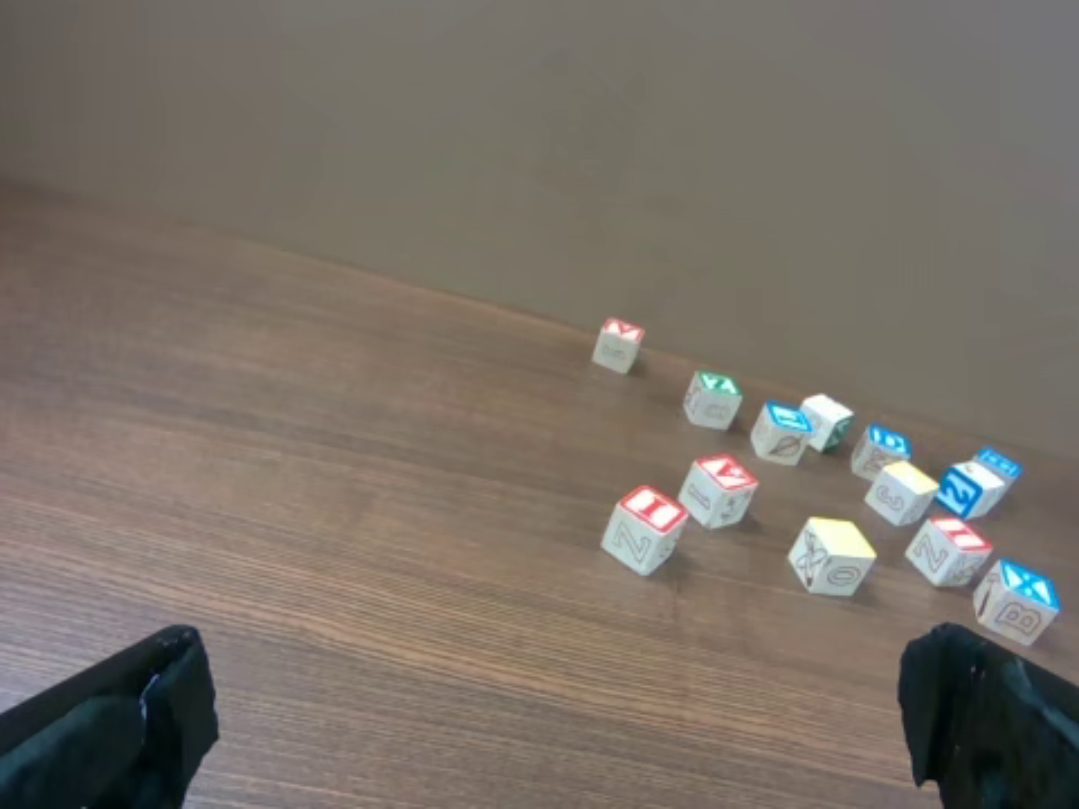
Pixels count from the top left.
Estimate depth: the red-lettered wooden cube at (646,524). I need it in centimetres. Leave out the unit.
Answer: 36.7
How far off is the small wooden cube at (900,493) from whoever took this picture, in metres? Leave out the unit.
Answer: 0.483
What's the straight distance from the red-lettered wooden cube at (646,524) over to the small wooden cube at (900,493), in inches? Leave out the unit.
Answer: 8.5
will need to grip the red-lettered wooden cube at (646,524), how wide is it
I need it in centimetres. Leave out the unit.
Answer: 3.5
